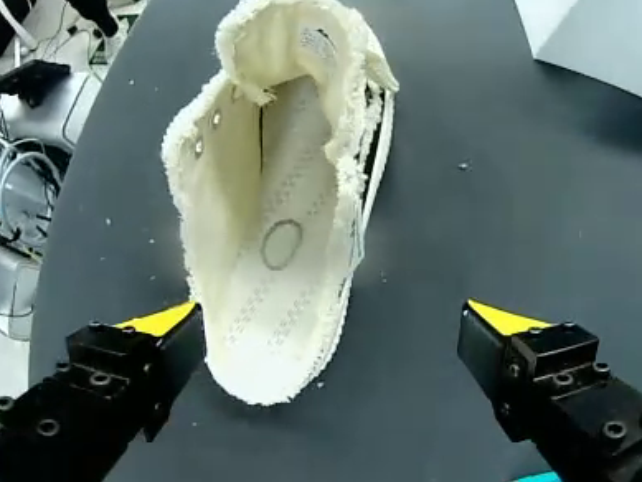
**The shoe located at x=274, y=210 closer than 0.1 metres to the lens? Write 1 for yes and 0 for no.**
0

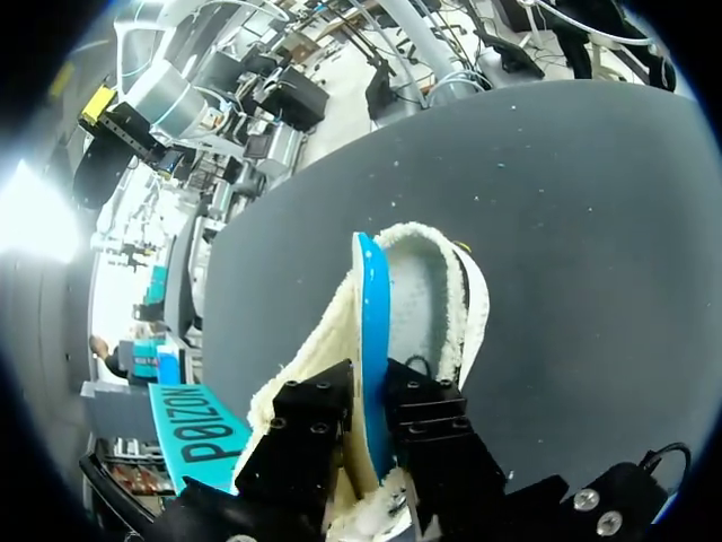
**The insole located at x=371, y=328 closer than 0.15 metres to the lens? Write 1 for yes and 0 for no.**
1

